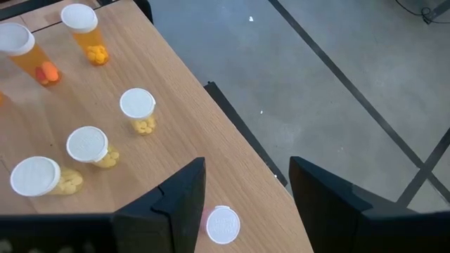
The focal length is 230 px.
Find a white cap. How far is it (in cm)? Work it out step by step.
Pixel: (36, 173)
Edges: (35, 157), (35, 196)
Apparent size = 196 - 157 = 39 px
Physical size ~ 2.6 cm
Depth = focal length * physical size / apparent size = 230 * 2.6 / 39 = 15.3 cm
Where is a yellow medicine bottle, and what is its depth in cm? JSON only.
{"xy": [79, 17], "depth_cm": 19.3}
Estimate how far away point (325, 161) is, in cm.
141.0
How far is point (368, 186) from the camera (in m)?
1.43
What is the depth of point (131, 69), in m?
0.25
